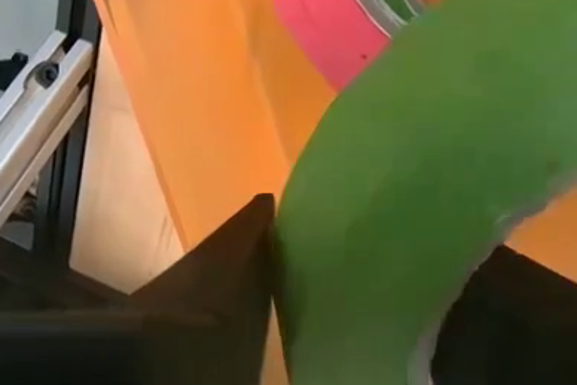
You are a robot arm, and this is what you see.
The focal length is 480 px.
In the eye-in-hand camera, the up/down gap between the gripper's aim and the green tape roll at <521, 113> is four centimetres up.
